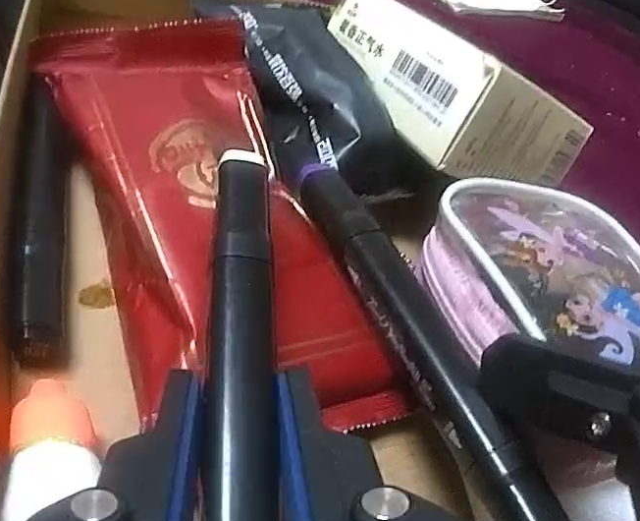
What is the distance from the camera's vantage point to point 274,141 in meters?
0.216

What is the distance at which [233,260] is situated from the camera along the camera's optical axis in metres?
0.137

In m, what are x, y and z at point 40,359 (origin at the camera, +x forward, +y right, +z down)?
(0.148, -0.074, 0.027)

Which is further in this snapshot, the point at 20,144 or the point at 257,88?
the point at 257,88

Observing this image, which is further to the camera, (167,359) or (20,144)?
(20,144)

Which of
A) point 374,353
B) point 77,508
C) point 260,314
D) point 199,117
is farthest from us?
point 199,117

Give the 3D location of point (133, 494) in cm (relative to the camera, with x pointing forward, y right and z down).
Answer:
(8.1, -2.6, 3.5)

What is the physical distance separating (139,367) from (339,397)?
53 mm

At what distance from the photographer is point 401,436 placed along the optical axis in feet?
0.568

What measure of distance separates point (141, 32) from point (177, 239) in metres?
0.105

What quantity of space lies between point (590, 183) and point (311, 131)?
8.37 inches

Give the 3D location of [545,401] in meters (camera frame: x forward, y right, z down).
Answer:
(0.127, 0.051, 0.032)

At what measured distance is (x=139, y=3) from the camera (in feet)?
0.830

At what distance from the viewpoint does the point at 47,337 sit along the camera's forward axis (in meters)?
0.143

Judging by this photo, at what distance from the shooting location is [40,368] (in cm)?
14.6

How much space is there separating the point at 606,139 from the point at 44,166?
38.4cm

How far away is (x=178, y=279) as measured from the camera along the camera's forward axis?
0.148 metres

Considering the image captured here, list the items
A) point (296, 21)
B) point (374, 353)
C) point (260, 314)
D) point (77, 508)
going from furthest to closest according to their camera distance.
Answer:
point (296, 21) → point (374, 353) → point (260, 314) → point (77, 508)

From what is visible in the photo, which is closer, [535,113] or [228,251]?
[228,251]

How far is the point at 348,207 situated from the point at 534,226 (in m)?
0.058

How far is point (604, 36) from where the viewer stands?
2.034 ft

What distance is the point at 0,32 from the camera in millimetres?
1064
